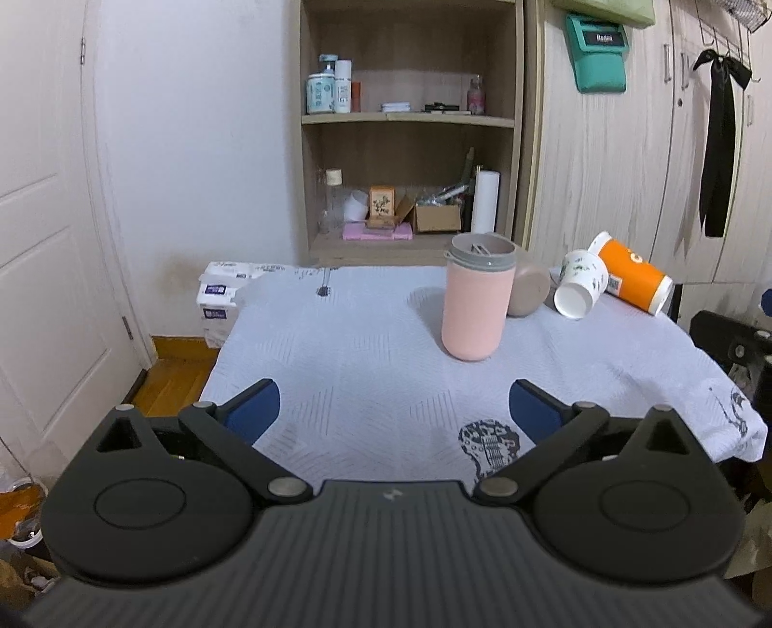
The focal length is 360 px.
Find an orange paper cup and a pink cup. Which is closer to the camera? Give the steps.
Orange paper cup: pixel (636, 282), depth ≈ 42.3 cm
Pink cup: pixel (481, 260), depth ≈ 28.9 cm
Compare the depths: 28.9 < 42.3
Closer: pink cup
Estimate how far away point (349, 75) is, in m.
0.681
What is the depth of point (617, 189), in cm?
68.7
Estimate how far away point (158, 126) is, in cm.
92.4
